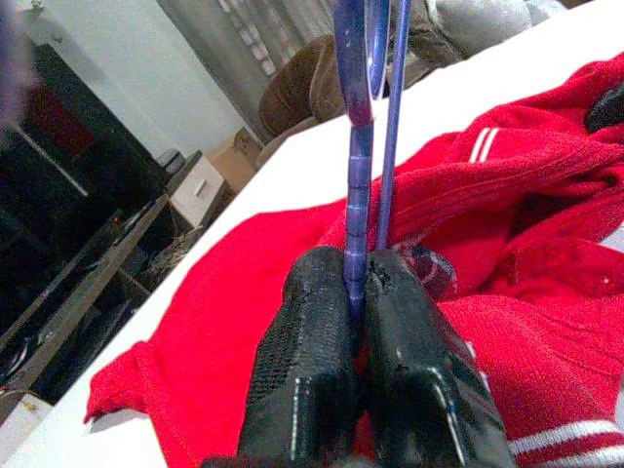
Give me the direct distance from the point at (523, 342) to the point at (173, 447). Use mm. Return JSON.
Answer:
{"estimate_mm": 279}
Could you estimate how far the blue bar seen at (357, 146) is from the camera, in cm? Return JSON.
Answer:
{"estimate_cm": 7.9}
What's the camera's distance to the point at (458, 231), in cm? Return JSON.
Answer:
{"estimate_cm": 19.5}
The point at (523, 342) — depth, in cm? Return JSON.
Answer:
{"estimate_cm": 11.1}
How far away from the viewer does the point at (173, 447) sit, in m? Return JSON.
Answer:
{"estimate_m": 0.295}
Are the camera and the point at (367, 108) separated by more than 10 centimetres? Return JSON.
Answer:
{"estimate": false}
